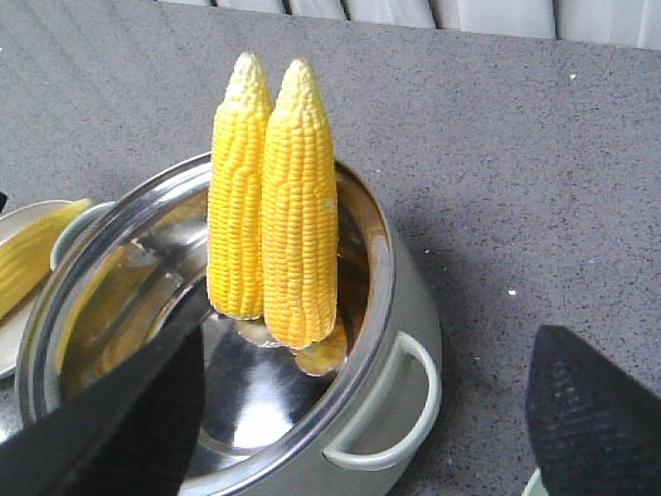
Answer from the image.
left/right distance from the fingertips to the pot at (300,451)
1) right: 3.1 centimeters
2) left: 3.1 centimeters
2)
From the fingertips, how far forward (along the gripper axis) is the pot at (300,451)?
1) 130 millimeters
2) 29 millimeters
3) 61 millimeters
1)
